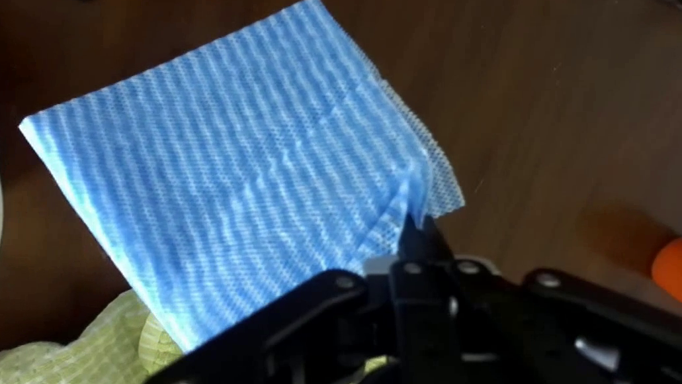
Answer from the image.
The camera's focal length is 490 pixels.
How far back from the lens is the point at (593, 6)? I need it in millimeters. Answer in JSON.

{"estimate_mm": 393}

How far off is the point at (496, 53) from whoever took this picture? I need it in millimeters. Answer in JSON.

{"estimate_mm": 379}

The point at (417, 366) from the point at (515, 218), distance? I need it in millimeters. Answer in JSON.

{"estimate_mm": 388}

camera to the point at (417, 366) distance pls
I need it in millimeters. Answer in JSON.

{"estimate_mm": 85}

